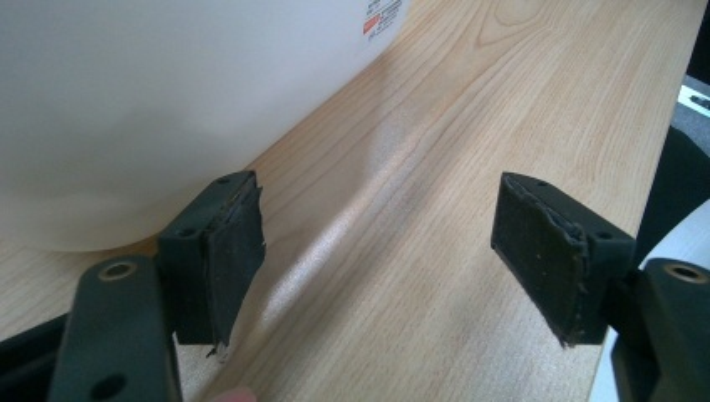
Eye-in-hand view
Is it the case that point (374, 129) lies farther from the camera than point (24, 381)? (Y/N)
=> Y.
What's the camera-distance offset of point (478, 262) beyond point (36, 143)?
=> Approx. 2.4in.
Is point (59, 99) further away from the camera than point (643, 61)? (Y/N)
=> N.
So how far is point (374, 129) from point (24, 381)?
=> Approx. 4.9in.
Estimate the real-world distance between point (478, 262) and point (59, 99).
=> Approx. 4.8in.
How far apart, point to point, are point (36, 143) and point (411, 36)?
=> Approx. 6.4in.
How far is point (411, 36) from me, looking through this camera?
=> Approx. 7.3in.
